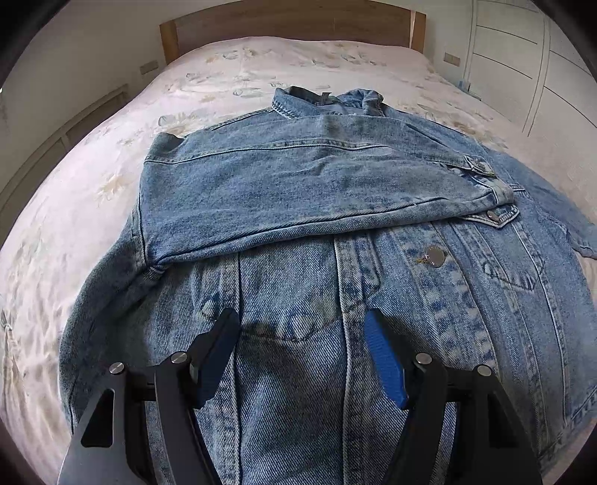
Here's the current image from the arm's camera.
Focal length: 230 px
**I'm trying to figure out if the surface at (177,138) or the surface at (368,386) is closer to the camera. Which?**
the surface at (368,386)

**distance the surface at (203,126) and the surface at (368,386)
Report lengths in centimeters.**
about 38.7 centimetres

**Say the depth of the surface at (203,126). Report lengths in centimeters.**
about 30.4 centimetres

**I need the actual distance from the surface at (193,349) to the surface at (342,56), not the on-screen one. Report lengths in centimeters.**
about 121.2 centimetres

**From the surface at (177,138), how far is the surface at (212,320) (centimeters)?**
about 25.3 centimetres

**Give me the range from the camera to the surface at (412,230). Report lengths in centimeters.**
about 15.7 centimetres

**what is distance of the surface at (342,56) to the camera
Report lengths in centimeters.**
about 77.8 centimetres

